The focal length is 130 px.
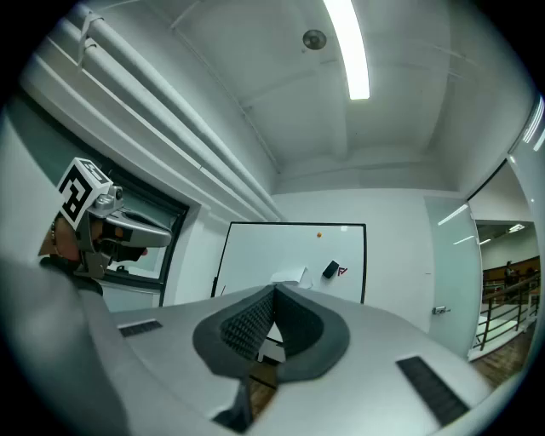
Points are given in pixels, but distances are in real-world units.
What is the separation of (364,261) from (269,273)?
2.203ft

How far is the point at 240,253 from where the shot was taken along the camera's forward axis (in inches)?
43.73

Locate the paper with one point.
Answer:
(287, 277)

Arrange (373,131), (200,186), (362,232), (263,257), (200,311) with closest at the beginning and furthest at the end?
(200,311) < (362,232) < (263,257) < (200,186) < (373,131)

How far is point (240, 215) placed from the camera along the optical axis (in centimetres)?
170.0

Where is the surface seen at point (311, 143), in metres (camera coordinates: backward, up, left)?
(-1.995, 1.308, -0.636)

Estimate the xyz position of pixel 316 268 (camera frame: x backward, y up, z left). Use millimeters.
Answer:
(-813, -334, -282)

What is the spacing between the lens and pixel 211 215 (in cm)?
132.0

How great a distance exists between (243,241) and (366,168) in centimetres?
218.3

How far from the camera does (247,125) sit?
5.597ft

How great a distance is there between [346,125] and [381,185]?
101.7 cm

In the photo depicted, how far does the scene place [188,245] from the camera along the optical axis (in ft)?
3.425

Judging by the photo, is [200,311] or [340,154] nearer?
[200,311]

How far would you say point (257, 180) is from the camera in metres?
2.007

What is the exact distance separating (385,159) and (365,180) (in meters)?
0.598

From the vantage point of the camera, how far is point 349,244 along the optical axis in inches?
30.74

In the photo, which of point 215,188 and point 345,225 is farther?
point 215,188

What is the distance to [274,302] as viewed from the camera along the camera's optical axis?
0.099 metres
